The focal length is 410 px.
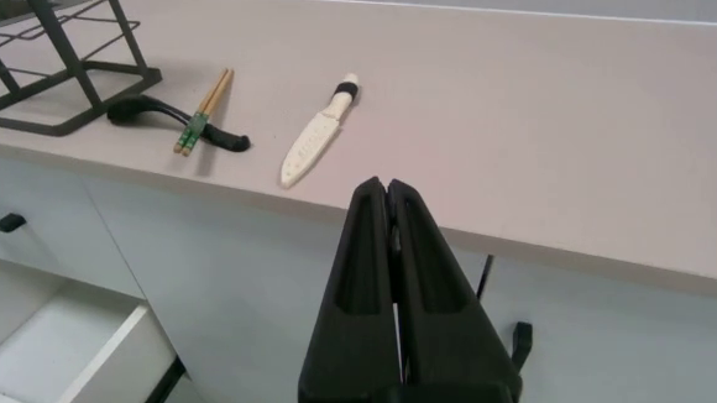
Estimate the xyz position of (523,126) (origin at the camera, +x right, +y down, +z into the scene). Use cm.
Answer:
(14.5, -6.6, 35.6)

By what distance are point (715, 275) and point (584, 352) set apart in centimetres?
12.3

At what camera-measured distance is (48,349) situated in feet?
2.053

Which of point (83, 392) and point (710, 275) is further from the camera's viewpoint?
point (83, 392)

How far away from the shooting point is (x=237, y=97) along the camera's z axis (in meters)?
0.412

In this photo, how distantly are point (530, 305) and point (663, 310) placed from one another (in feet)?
0.281

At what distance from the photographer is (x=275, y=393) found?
2.043ft

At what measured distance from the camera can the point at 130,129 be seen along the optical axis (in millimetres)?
380

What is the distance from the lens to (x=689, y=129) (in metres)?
0.358

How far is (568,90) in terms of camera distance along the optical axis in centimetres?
39.7

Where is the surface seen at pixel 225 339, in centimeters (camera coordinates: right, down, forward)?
(-17.6, 18.2, 53.3)

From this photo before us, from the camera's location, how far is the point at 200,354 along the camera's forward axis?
0.593 meters

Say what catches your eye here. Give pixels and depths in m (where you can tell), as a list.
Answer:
- black spoon [129, 108]: 0.378 m
- dark wire rack [51, 48]
- white knife [319, 130]: 0.350 m

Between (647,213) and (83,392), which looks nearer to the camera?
(647,213)

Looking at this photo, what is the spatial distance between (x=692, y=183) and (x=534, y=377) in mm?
217

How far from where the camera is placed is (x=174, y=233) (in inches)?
15.52

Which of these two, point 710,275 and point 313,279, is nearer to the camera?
point 710,275
